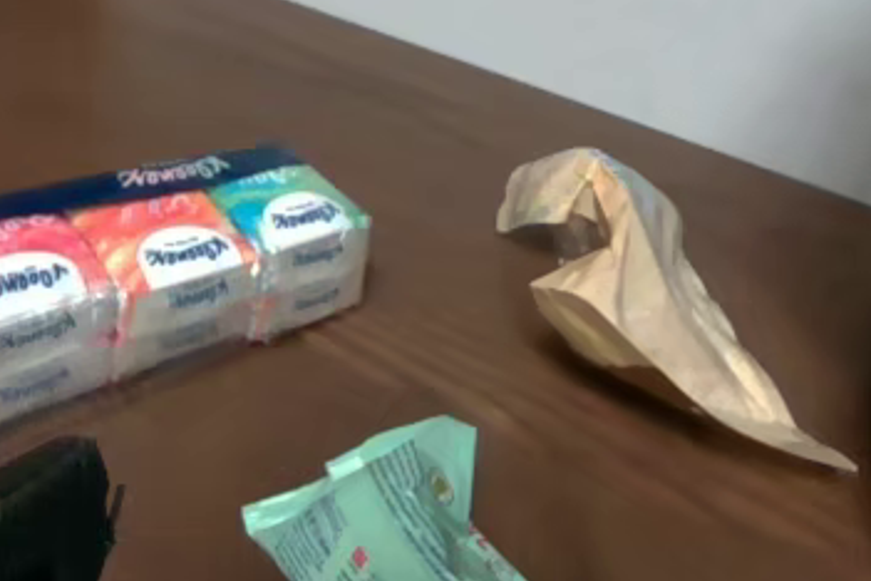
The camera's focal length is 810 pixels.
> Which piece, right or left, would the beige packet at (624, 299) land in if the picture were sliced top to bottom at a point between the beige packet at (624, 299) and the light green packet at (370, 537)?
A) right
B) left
A)
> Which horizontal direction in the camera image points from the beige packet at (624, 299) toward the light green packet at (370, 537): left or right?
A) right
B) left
B)
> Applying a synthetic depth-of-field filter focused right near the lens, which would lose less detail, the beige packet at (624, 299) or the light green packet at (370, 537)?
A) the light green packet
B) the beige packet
A)
